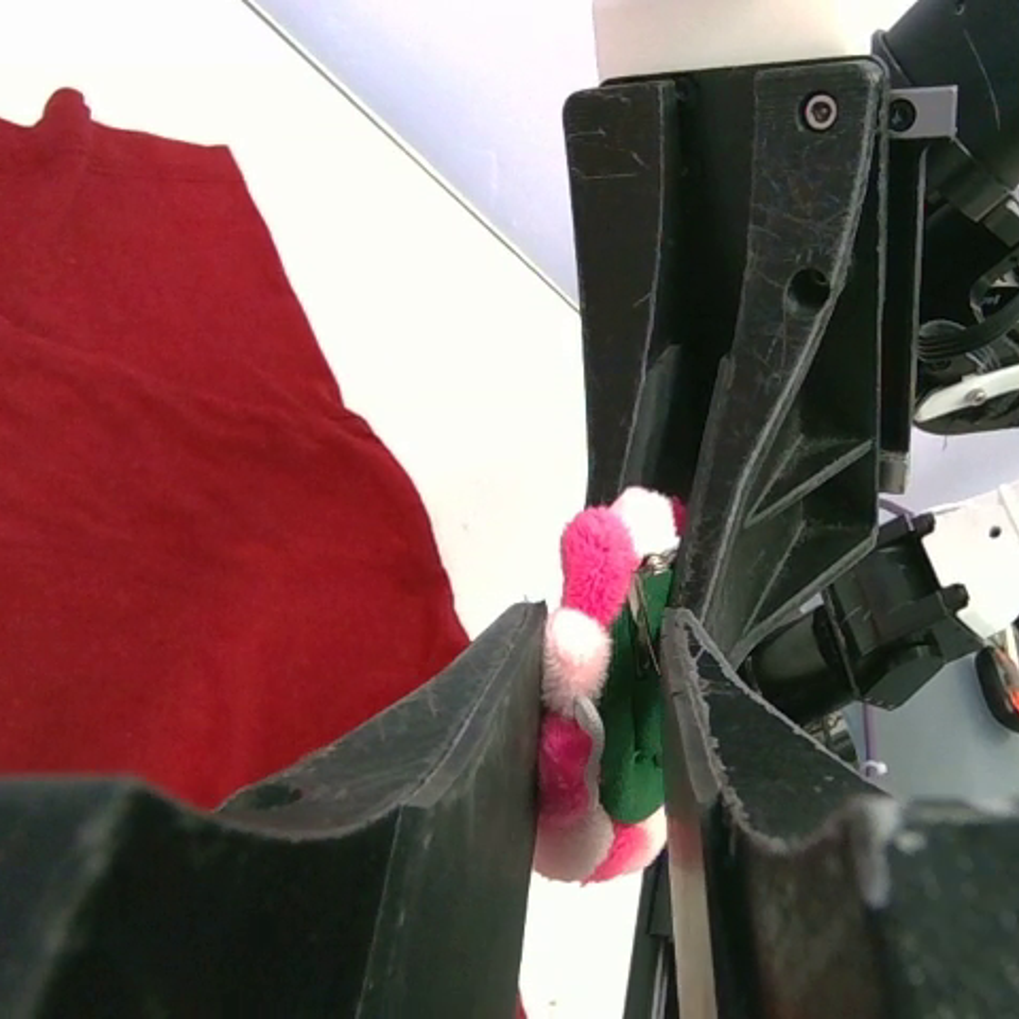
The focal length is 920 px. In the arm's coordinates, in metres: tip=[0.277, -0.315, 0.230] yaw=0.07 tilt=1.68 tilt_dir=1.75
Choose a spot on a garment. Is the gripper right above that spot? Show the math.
Garment: pixel (92, 572)
Spot straight below the gripper: (602, 625)
Gap right in the picture ≈ -0.057 m
Gap up in the picture ≈ 0.123 m
Picture right, in the arm's axes = (cos(yaw), sin(yaw)) = (cos(0.07), sin(0.07)) = (0.998, 0.070)
Picture up, in the arm's axes = (-sin(yaw), cos(yaw)) = (-0.070, 0.998)
Move = gap right × picture right + gap up × picture up = -0.057 × (0.998, 0.070) + 0.123 × (-0.070, 0.998) = (-0.065, 0.119) m
New position = tip + move = (0.277, -0.315) + (-0.065, 0.119) = (0.212, -0.196) m
Distance to move = √((-0.065)² + 0.119²) = 0.136 m
Lined up (within 0.02 m)? 0.136 ≥ 0.02, so no
